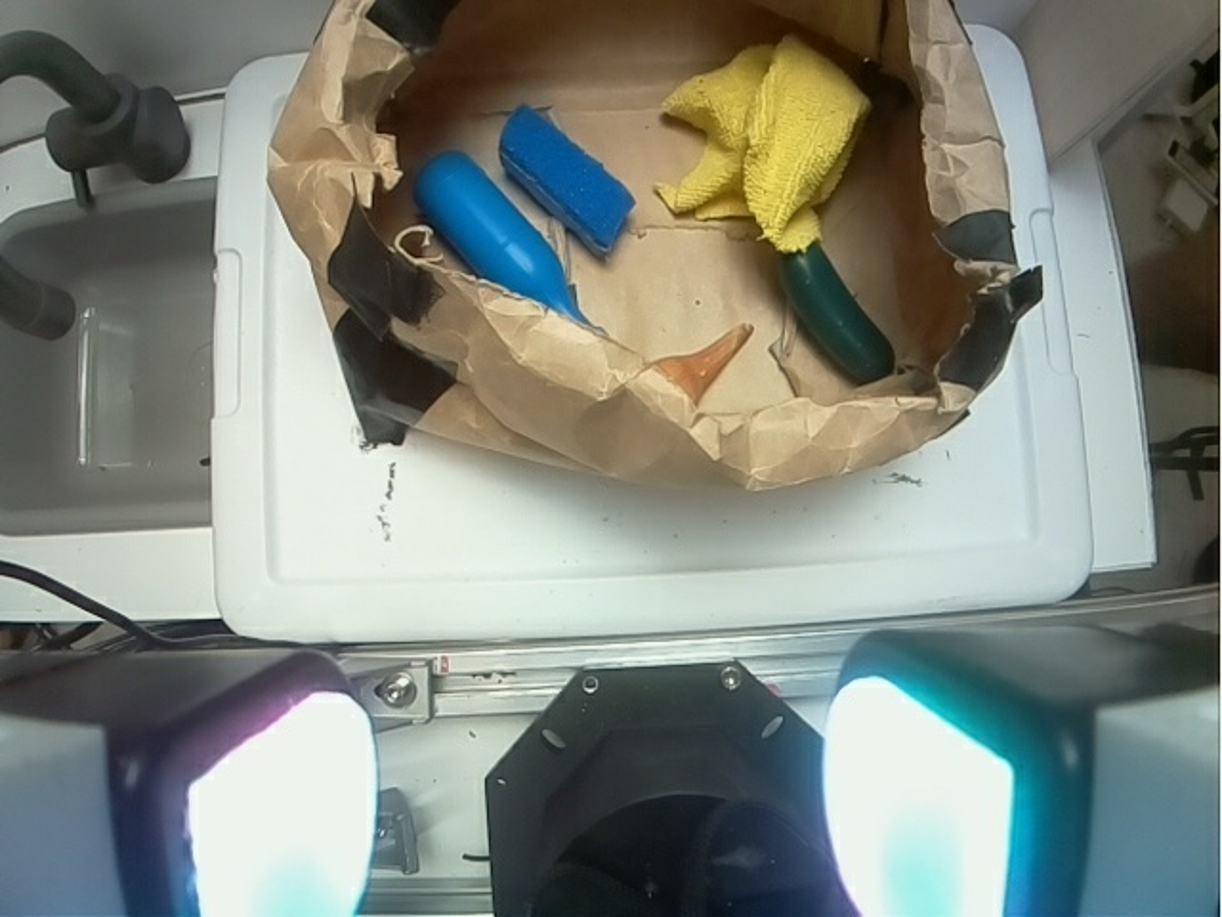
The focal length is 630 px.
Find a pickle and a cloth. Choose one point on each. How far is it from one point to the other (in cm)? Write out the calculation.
Pickle: at (837, 318), depth ≈ 27.8 cm
Cloth: at (774, 130), depth ≈ 25.8 cm
Difference in the image plane ≈ 8.2 cm
Depth difference = 27.8 - 25.8 = 2.0 cm
Total distance = √(difference in the image plane² + depth difference²) = √(8.2² + 2.0²) = 8.4 cm
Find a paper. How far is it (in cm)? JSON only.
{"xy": [573, 363], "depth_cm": 18.5}
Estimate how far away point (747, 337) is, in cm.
30.2
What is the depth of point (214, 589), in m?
0.31
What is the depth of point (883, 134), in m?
0.28
